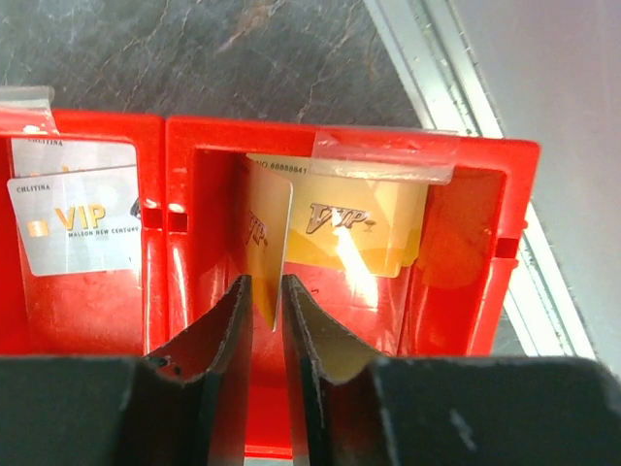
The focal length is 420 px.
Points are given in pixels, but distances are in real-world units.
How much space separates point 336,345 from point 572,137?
0.17 metres

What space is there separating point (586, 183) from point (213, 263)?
17.0 centimetres

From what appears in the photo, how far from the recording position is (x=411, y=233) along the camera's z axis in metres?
0.21

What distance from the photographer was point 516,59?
0.654ft

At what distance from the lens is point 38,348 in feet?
0.77

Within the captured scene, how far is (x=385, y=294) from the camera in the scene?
233 millimetres

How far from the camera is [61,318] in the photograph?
0.758ft

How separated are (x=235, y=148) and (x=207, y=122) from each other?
0.47 inches

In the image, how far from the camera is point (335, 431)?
0.172 ft

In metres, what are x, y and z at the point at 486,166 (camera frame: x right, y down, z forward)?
(0.055, -0.021, 0.139)

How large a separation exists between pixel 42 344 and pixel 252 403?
0.13 meters

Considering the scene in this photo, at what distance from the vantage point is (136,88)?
0.20 metres

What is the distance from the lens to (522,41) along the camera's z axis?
0.639 feet

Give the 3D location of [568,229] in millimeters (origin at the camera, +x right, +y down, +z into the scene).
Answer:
(132, -2, 229)

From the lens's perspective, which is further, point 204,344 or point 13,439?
point 204,344

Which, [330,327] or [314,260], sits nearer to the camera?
[330,327]

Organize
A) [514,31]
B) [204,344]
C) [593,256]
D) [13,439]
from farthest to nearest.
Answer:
[593,256]
[514,31]
[204,344]
[13,439]

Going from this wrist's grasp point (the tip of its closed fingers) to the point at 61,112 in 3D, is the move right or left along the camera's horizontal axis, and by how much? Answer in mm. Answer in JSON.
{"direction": "left", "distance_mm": 67}

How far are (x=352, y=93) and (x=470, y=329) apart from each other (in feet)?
0.39

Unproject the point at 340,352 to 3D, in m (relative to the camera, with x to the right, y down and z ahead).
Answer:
(0.005, 0.023, 0.080)

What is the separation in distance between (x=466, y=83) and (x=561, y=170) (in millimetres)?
61

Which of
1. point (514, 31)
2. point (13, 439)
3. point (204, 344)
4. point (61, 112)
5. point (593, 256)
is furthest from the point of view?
point (593, 256)

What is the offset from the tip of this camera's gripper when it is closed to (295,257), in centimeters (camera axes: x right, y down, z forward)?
(0.8, -0.5, 6.4)

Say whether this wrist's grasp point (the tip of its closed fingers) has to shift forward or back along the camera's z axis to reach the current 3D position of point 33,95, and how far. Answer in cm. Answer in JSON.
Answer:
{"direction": "back", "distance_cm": 2.0}

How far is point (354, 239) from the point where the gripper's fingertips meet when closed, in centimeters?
7.4

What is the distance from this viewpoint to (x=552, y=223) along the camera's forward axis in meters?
0.24

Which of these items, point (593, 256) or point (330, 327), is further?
point (593, 256)
